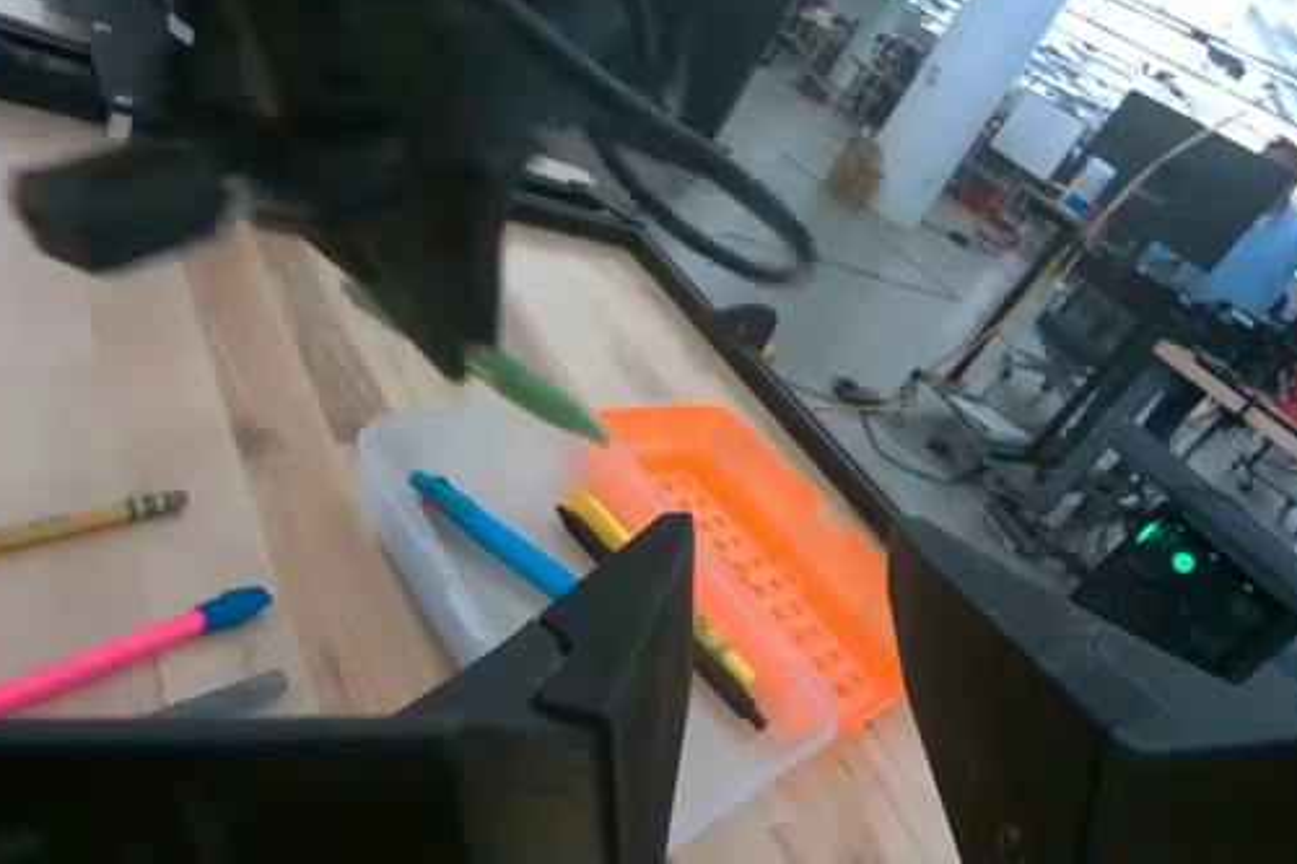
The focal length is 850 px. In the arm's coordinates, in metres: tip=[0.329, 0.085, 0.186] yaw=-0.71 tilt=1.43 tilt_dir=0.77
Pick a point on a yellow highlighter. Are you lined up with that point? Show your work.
Yellow highlighter: pixel (590, 509)
Spot straight below the gripper: below the picture
Gap right in the picture ~ 0.034 m
Gap up in the picture ~ 0.258 m
Picture right, in the arm's axes = (cos(yaw), sin(yaw)) = (cos(-0.71), sin(-0.71)) = (0.758, -0.652)
Picture up, in the arm's axes = (-sin(yaw), cos(yaw)) = (0.652, 0.758)
Move = gap right * picture right + gap up * picture up = 0.034 * (0.758, -0.652) + 0.258 * (0.652, 0.758) = (0.194, 0.173) m
Goal = tip + move = (0.329, 0.085) + (0.194, 0.173) = (0.523, 0.258) m
Length of the move = sqrt(0.194**2 + 0.173**2) = 0.260 m
Lined up (within 0.02 m)? 0.260 >= 0.02, so no
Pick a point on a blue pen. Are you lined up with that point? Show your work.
Blue pen: pixel (496, 538)
Spot straight below the gripper: below the picture
Gap right in the picture ~ -0.007 m
Gap up in the picture ~ 0.209 m
Picture right, in the arm's axes = (cos(yaw), sin(yaw)) = (cos(-0.71), sin(-0.71)) = (0.758, -0.652)
Picture up, in the arm's axes = (-sin(yaw), cos(yaw)) = (0.652, 0.758)
Move = gap right * picture right + gap up * picture up = -0.007 * (0.758, -0.652) + 0.209 * (0.652, 0.758) = (0.131, 0.163) m
Goal = tip + move = (0.329, 0.085) + (0.131, 0.163) = (0.460, 0.248) m
Length of the move = sqrt(0.131**2 + 0.163**2) = 0.209 m
Lined up (within 0.02 m)? 0.209 >= 0.02, so no
